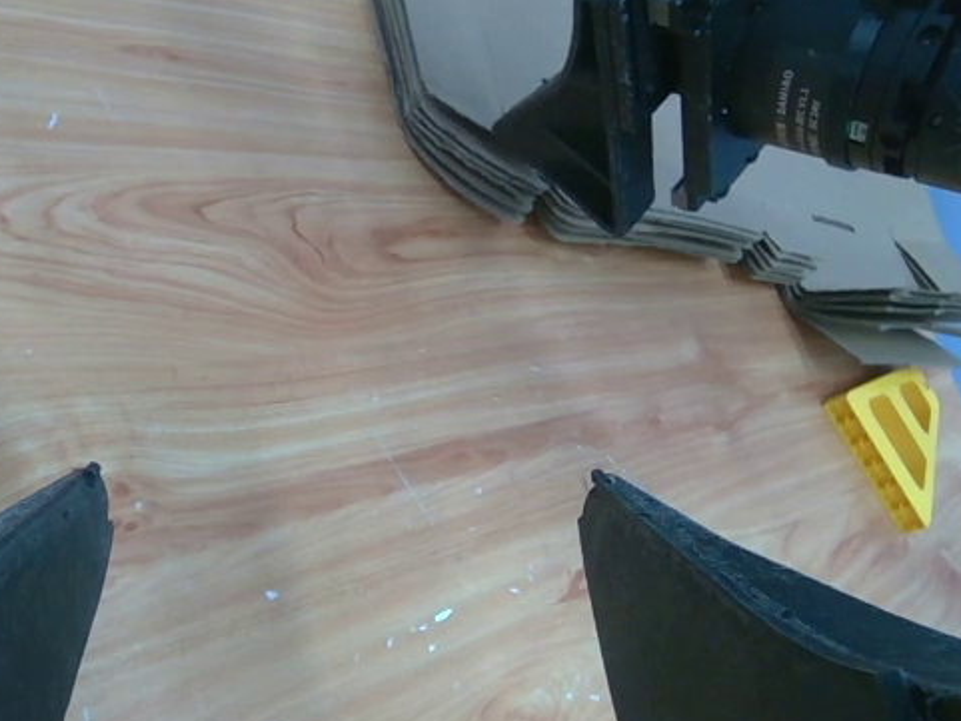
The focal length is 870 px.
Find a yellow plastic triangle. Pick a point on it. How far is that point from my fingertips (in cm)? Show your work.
Where the fingertips would meet: at (344, 491), depth ≈ 14.9 cm
Yellow plastic triangle: at (882, 412), depth ≈ 54.7 cm
Ahead = object depth − fingertip depth = 54.7 − 14.9 = 39.8 cm
Right of the fingertips ≈ 33.9 cm
Down from the fingertips ≈ -0.3 cm
Total distance = √(ahead² + right² + down²) = √(39.8² + 33.9² + (-0.3)²) = 52.3 cm
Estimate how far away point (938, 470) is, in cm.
59.5
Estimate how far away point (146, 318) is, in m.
0.284
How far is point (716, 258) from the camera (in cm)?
49.8
